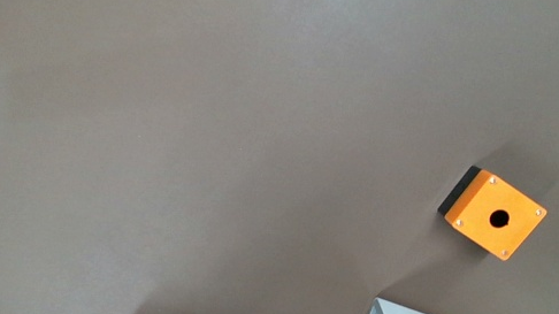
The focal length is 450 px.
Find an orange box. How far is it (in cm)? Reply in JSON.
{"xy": [485, 209], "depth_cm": 49.0}
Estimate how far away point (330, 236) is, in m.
0.58
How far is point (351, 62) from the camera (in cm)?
51.9
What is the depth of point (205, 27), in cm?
52.0
